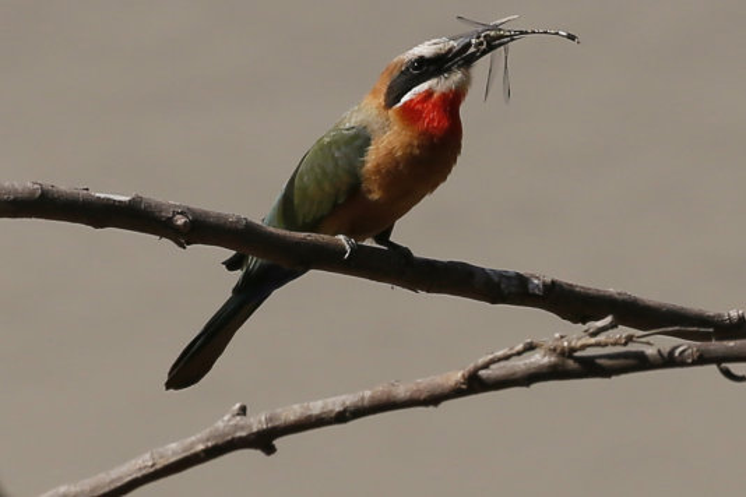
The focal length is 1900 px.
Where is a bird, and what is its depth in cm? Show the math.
Location: (363, 173)
Edge pixels: (165, 386), (509, 17)
Apparent size = √((509 − 165)² + (386 − 17)²) = 504 px
Physical size ≈ 23.0 cm
Depth = focal length × physical size ÷ apparent size = 1900 × 23.0 ÷ 504 = 86.7 cm
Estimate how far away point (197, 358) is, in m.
0.816
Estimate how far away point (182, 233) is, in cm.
62.3
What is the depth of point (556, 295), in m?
0.704
